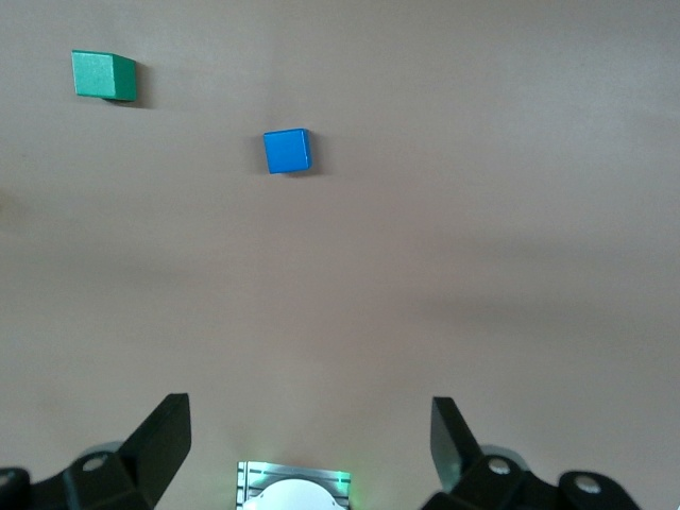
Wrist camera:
<question>Give the depth of pixel (x=309, y=362) relative to the camera.</question>
<answer>Somewhere near 645 mm.</answer>
<question>Determine whether the green block is located at a distance greater than 700 mm from the camera. Reply YES or NO.</question>
<answer>NO</answer>
<question>920 mm: is pixel (x=135, y=169) farther than that from the camera? Reply YES or NO.</question>
<answer>NO</answer>
<question>What's the camera depth reading for the blue block?</question>
<answer>505 mm from the camera.</answer>
